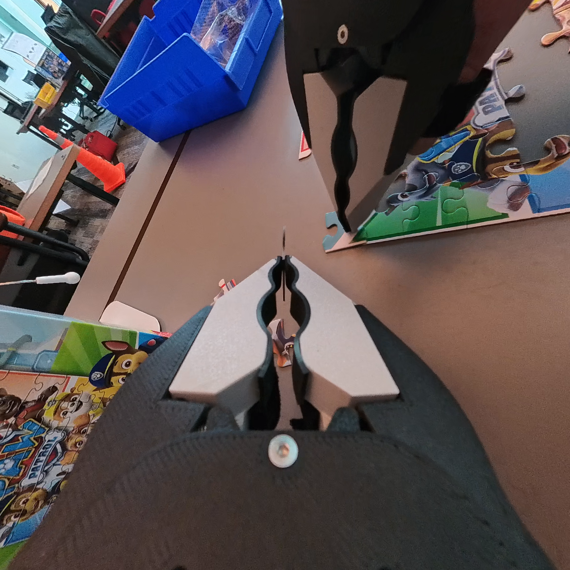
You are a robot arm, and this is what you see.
Q: I'm trying to figure out how much farther back the point at (401,153) is than the point at (266,382). Any idea? Measure in mm. Answer in a sentence.
A: It's 42 mm deeper.
Q: Tell me: the point at (436,524) or the point at (558,370), which is nearer the camera? Tell me briefly.
A: Looks like the point at (436,524).
Q: Is the separation between the point at (33,381) and the camera under 110 mm?
A: No
Q: Which one is more in the foreground, the point at (543,186) or the point at (376,97)? Tell me briefly.
A: The point at (376,97), by the look of it.
Q: What distance separates the point at (436,524) from the point at (376,97)? Measure in mm. Tell me briefly.
A: Best guess: 144 mm.
Q: distance from the point at (543,186) to the point at (33,381)? Measure in mm. Answer in a sentence.
A: It's about 345 mm.
